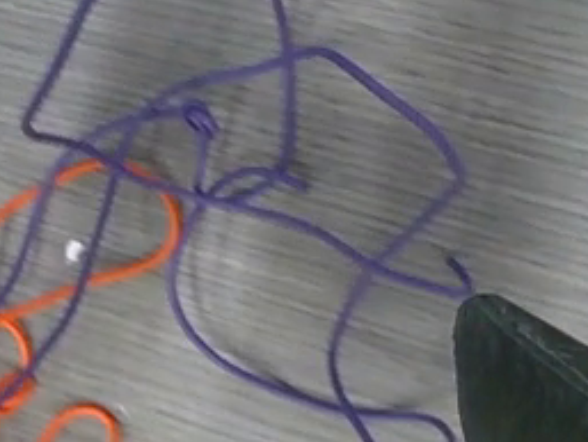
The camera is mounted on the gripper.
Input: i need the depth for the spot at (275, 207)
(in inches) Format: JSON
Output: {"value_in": 8.1}
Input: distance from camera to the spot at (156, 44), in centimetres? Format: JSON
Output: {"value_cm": 20.2}
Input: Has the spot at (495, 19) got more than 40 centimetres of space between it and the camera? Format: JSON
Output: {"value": false}
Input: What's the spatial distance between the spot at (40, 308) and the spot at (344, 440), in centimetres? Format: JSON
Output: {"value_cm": 7.3}
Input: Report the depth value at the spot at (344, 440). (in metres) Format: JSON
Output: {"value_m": 0.213}
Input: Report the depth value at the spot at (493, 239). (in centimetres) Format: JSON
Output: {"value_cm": 19.9}
